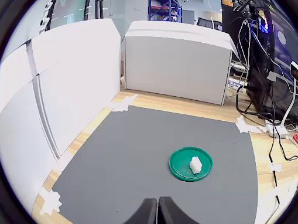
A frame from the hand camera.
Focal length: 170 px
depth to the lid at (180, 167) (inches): 11.4
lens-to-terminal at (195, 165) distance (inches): 10.9
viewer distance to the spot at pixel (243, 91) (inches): 23.8
